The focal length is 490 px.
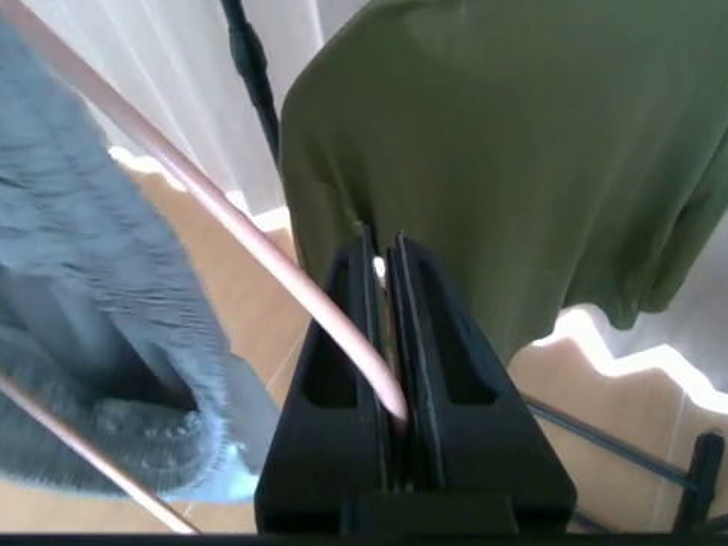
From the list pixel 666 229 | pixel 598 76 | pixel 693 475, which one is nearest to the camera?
pixel 598 76

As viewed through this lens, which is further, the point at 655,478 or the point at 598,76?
the point at 655,478

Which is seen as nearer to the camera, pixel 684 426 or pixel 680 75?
pixel 680 75

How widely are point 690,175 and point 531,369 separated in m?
0.67

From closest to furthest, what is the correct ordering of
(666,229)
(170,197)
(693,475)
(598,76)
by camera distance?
(598,76) → (666,229) → (693,475) → (170,197)

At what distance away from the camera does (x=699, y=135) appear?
1.370ft

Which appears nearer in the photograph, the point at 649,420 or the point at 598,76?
the point at 598,76

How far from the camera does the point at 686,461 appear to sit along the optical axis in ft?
3.10

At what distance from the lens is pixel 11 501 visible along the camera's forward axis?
1.10 metres

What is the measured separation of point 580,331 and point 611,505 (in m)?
0.34

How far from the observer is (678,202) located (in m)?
0.48

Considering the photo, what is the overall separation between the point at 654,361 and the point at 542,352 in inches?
8.39

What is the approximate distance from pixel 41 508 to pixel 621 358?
1316 mm

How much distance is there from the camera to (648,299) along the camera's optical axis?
631 mm

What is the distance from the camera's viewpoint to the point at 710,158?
1.456ft

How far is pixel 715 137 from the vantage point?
41.9 centimetres

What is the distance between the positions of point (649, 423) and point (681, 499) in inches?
5.42

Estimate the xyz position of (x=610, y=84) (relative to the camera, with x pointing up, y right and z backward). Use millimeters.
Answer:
(131, 170, -346)

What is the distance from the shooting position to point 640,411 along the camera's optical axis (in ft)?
3.25

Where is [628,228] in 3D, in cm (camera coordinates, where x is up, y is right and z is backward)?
(4.9, 28.7, -54.4)

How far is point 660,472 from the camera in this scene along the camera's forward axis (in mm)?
939

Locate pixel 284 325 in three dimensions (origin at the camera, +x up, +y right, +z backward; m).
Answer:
(-0.126, -0.193, -1.185)

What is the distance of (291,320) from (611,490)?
0.75 m
